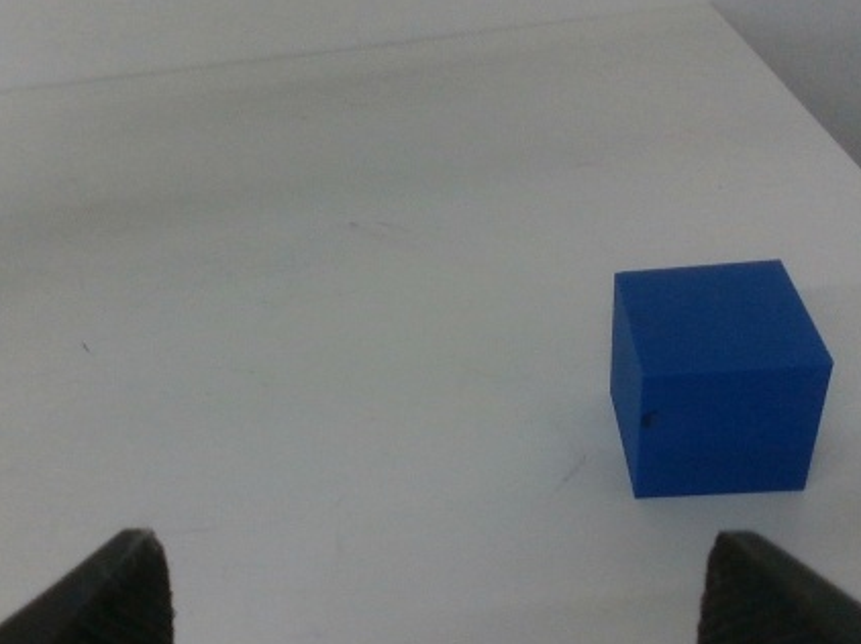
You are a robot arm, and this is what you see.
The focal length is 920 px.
Would a 9 inches advance of the TCP along its approach vector fall short of the blue cube?
[A] No
[B] Yes
-> A
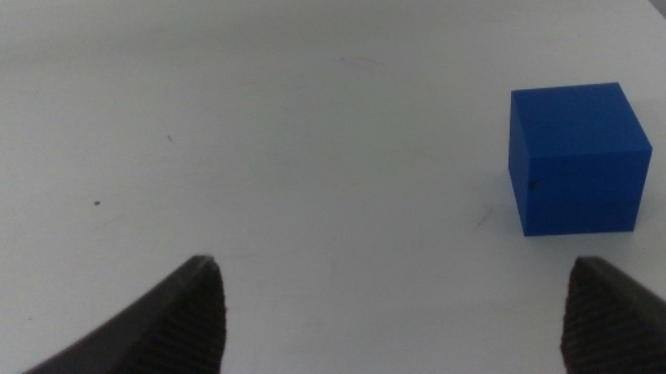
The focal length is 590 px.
Would a 3.4 inches advance of the TCP along its approach vector fall short of the blue cube?
[A] Yes
[B] No
-> A
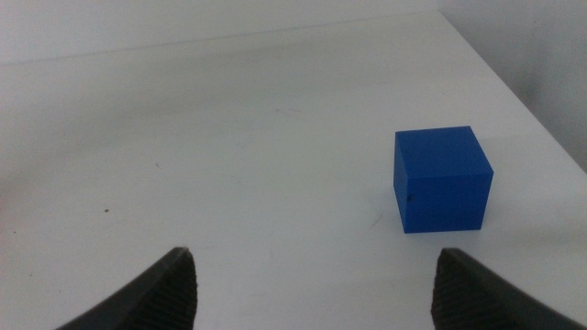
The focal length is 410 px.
Would a 12 inches advance of the TCP along its approach vector fall short of the blue cube?
[A] Yes
[B] No
-> B
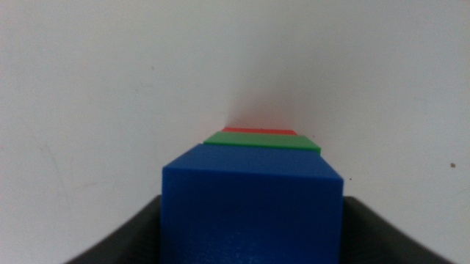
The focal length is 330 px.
Would a 4 inches advance of the TCP along its approach vector fall short of the green cube @ [262, 141]?
[A] Yes
[B] No
-> B
